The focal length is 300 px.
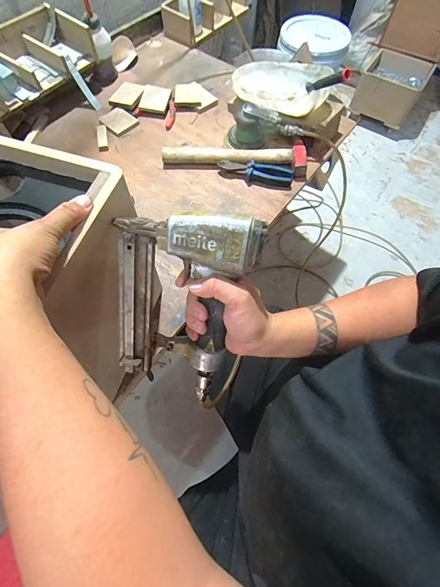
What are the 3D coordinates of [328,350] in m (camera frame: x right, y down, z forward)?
(0.134, 0.070, 0.369)

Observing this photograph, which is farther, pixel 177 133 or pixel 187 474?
pixel 187 474

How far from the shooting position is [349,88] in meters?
1.646

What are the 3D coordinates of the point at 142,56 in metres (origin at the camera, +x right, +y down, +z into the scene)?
(-0.239, -0.728, 0.917)

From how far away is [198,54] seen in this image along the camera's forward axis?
92.1 centimetres

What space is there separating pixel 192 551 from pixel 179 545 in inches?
0.57

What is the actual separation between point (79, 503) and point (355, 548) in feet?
0.587

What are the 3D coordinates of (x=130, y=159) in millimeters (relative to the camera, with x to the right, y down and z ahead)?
(-224, -338, 752)

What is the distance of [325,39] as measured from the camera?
4.127 feet

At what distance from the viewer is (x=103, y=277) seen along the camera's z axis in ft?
1.213

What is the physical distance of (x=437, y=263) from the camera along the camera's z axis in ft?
4.002

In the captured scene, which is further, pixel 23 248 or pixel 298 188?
pixel 298 188

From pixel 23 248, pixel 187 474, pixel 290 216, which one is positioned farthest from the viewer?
pixel 290 216

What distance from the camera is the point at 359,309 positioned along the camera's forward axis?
1.205 feet

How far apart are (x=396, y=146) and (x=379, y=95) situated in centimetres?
26.4

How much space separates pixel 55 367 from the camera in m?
0.202

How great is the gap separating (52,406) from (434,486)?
26.8cm

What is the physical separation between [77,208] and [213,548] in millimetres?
470

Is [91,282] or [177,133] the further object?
[177,133]

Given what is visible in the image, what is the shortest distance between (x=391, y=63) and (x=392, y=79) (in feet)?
0.218

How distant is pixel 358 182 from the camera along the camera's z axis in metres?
1.381

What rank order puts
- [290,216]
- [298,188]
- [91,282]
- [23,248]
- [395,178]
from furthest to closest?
[395,178] → [290,216] → [298,188] → [91,282] → [23,248]

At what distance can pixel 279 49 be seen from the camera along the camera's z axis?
4.097 ft
